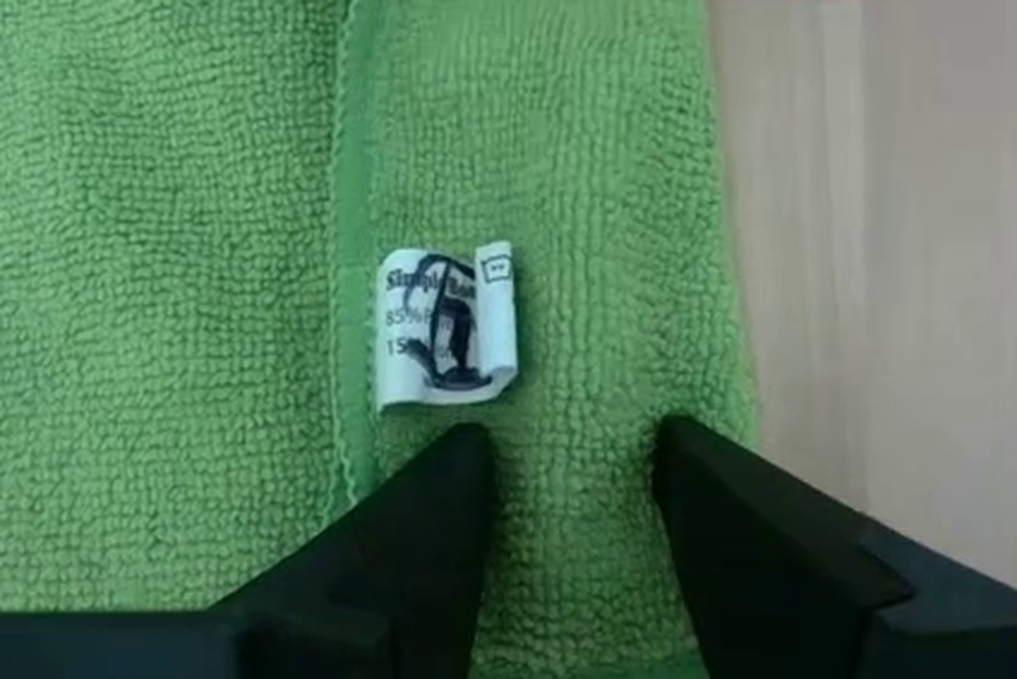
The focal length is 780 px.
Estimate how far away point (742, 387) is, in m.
0.102
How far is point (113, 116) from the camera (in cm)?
11.8
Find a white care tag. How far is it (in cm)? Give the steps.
Pixel: (447, 325)
Endpoints: (439, 256), (447, 404)
Size in the image = √((447 − 439)² + (404 − 256)²) = 148 px
True size ≈ 2.0 cm
Depth = focal length × true size / size in the image = 780 × 2.0 / 148 = 10.5 cm
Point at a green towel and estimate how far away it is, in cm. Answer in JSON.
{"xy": [116, 99], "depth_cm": 11.9}
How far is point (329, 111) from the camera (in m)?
0.115
